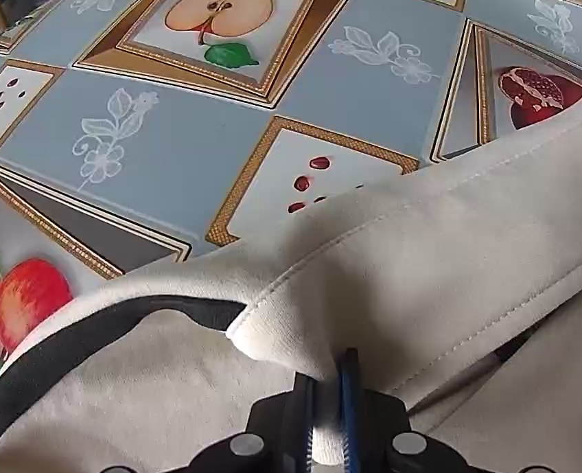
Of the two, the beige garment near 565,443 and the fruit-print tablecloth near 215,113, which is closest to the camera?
Pretty sure it's the beige garment.
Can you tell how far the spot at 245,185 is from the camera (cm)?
The camera is 17.2 centimetres from the spot at 245,185.
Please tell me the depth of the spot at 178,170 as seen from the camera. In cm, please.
Depth: 17.6 centimetres.
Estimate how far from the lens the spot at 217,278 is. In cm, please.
12.5 centimetres.
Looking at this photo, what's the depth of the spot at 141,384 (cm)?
12.5 centimetres from the camera.
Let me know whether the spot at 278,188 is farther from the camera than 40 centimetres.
no
